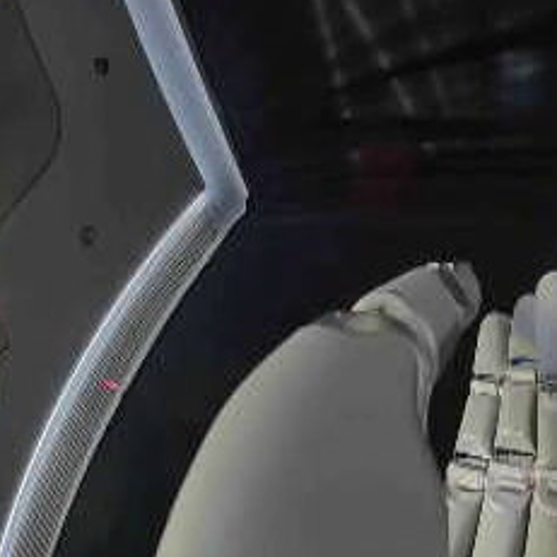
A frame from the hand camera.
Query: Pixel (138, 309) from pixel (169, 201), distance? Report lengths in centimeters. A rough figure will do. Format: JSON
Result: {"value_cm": 46}
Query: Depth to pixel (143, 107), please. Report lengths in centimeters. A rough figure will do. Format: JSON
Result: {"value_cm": 168}
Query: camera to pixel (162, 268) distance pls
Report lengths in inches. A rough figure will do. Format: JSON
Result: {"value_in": 68}
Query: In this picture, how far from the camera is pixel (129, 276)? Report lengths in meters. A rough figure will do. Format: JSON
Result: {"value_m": 1.70}
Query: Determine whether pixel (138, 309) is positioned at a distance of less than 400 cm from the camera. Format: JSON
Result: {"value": true}
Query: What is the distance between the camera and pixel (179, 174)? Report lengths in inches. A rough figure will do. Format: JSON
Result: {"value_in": 70}
